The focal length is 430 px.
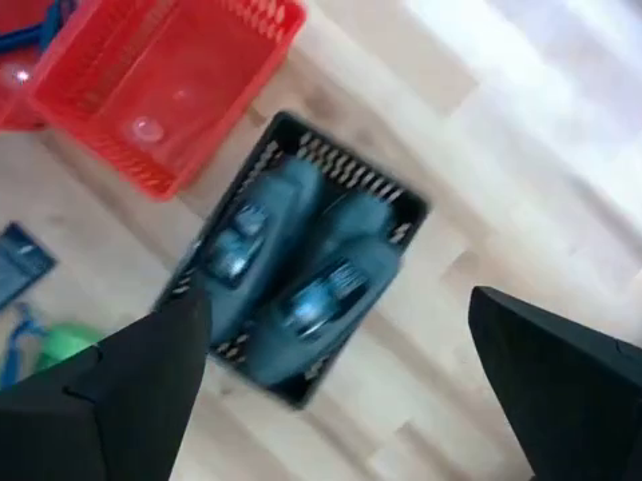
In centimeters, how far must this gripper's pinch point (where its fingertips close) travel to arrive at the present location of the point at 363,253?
14.3

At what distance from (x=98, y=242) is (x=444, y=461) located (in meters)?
0.303

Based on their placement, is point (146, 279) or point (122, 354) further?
point (146, 279)

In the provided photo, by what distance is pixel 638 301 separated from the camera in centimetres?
32.7

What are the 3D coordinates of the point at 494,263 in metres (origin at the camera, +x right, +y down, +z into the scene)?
(0.128, 0.017, 0.325)

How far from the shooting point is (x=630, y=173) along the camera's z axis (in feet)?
1.076

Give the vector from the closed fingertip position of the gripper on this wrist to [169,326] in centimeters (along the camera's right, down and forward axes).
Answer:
(-3.7, -0.1, -2.6)

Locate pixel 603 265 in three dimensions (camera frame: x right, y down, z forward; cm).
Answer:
(21.0, 1.8, 32.7)

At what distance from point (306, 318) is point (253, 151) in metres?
0.106

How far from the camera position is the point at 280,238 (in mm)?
252

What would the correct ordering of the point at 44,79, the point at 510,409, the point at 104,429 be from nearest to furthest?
the point at 104,429, the point at 510,409, the point at 44,79

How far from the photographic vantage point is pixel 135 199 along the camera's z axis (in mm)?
319

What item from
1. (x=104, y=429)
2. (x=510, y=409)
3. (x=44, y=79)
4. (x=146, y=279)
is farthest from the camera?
(x=146, y=279)

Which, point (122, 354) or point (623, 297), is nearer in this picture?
point (122, 354)

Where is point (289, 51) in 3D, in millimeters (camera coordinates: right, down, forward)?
(-24, -141, 323)

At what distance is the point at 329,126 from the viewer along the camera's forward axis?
32.3 centimetres

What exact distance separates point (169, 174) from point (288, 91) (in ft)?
0.352

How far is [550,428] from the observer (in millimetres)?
86

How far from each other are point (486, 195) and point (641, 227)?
119 millimetres

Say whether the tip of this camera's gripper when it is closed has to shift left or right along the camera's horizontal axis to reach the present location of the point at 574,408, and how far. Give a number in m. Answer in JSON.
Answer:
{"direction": "right", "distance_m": 0.038}

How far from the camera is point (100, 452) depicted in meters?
0.060

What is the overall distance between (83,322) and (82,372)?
0.953 ft

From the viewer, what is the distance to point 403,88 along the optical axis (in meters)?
0.325

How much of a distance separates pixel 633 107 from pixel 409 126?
0.168 meters

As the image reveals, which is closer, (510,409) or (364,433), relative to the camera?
(510,409)

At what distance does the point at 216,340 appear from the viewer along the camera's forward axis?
264mm

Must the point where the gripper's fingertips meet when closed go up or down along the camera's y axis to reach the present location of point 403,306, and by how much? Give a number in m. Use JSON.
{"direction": "down", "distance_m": 0.031}
